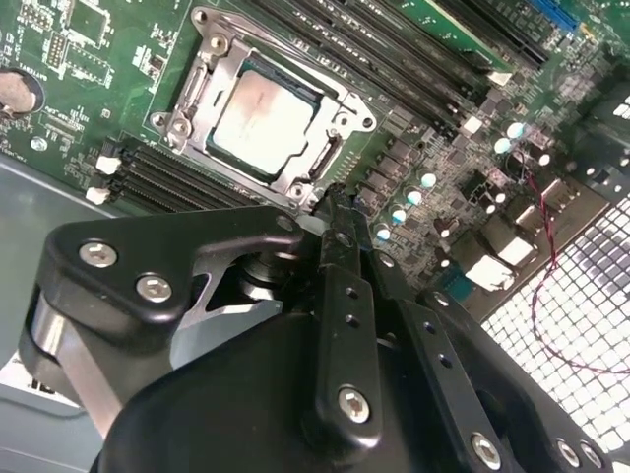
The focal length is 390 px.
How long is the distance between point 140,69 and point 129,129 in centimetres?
3.2

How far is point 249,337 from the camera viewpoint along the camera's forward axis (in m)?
0.076

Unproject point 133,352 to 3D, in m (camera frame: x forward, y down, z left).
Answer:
(0.069, 0.021, 0.032)

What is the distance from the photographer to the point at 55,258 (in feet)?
0.215

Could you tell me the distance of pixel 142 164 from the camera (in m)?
0.213

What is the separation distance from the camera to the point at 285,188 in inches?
8.53

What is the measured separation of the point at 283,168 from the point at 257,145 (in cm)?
1.9

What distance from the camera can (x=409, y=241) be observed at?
24.3 centimetres

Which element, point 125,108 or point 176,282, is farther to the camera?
point 125,108

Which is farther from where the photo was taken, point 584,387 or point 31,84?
point 31,84

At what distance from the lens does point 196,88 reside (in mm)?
190

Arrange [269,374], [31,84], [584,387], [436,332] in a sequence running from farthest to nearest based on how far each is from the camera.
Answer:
[31,84] → [584,387] → [436,332] → [269,374]

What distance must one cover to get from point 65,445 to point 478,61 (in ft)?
0.722

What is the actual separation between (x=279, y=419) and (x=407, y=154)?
6.70 inches

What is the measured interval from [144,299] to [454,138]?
0.168 meters

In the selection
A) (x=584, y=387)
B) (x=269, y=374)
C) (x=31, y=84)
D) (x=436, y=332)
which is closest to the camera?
(x=269, y=374)

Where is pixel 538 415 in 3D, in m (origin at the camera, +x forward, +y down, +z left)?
(0.082, 0.038, -0.048)

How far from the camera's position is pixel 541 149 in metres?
0.207

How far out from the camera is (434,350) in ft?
0.272

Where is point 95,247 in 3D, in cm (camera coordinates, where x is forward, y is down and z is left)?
(7.1, 0.2, 4.0)

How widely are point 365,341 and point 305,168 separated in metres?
0.146

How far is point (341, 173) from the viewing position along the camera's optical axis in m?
0.220
